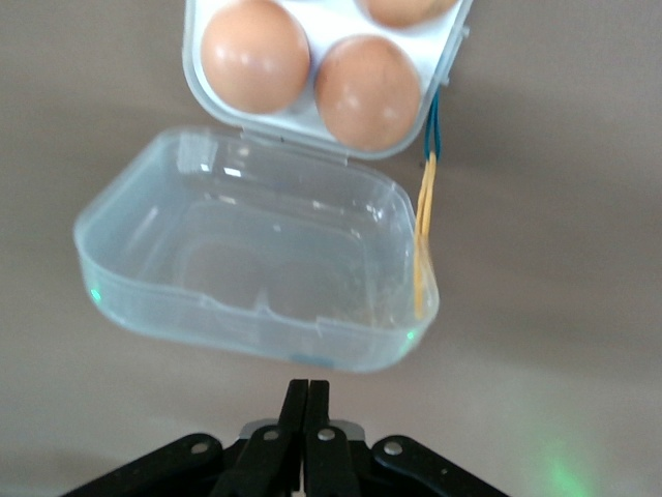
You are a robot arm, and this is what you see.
The nearer to the camera, of the tray seen at <306, 122> and the spot at <211, 385>, is the tray seen at <306, 122>.
The nearer to the camera, of the spot at <607, 461> and the spot at <260, 208>, is the spot at <260, 208>.
The nearer to the camera, of the spot at <610, 44> and the spot at <76, 166>, is the spot at <610, 44>.
The spot at <388, 176> is at a depth of 8.5 in.
